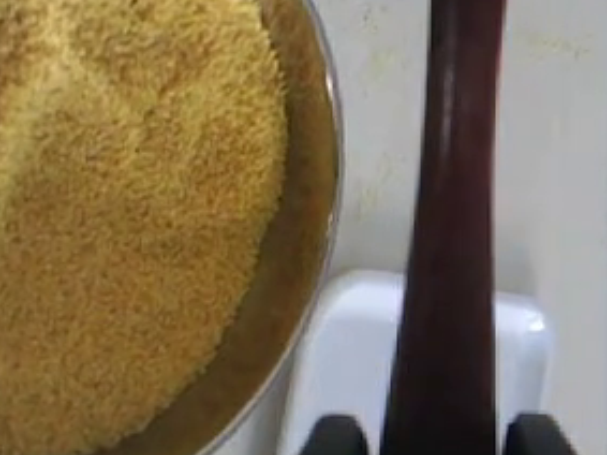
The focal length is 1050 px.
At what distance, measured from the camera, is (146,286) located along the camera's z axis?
0.272m

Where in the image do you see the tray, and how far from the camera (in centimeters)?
(526, 353), 51.6 centimeters

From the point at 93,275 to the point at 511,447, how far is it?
175 millimetres

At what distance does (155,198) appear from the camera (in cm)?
27.2

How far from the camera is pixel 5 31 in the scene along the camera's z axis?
23.3 cm

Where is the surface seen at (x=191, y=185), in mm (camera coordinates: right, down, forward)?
(-28, -11, 278)

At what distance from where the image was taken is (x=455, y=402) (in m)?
0.101

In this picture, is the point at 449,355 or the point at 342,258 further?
the point at 342,258

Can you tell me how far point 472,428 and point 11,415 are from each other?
165mm

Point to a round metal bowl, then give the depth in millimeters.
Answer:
(312,245), 291 millimeters

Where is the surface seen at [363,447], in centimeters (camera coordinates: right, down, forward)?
(0.6, 2.2, 10.6)

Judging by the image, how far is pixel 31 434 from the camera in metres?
0.249

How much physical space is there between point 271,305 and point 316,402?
11.7cm

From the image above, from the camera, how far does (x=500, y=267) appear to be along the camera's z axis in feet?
1.637

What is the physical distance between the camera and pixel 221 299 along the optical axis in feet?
0.948

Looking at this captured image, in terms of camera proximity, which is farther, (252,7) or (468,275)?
(252,7)

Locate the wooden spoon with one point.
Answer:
[451, 170]

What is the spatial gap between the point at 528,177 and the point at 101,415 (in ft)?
0.981

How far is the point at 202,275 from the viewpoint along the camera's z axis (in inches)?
11.15

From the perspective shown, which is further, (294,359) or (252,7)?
(294,359)
